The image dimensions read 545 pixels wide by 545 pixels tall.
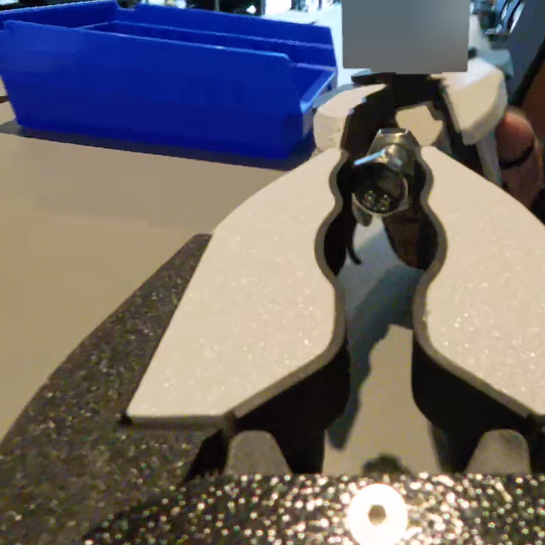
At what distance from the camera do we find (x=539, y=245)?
0.278ft

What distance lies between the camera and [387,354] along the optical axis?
0.828 ft

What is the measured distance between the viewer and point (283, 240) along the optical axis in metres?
0.10

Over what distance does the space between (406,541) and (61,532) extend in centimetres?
3.8

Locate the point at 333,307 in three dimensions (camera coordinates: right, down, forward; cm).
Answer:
(1.1, 0.5, 8.1)

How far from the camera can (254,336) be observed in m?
0.08

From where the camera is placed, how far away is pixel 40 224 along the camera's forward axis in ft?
1.19

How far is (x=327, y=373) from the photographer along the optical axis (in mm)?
74

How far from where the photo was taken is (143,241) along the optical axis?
0.34 metres

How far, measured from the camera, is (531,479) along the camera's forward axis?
0.05 m

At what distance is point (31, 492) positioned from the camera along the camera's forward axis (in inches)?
2.67

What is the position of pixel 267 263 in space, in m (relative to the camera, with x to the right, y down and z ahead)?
(0.000, -0.002, 0.092)

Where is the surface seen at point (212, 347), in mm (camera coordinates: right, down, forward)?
(-8, 10, 79)
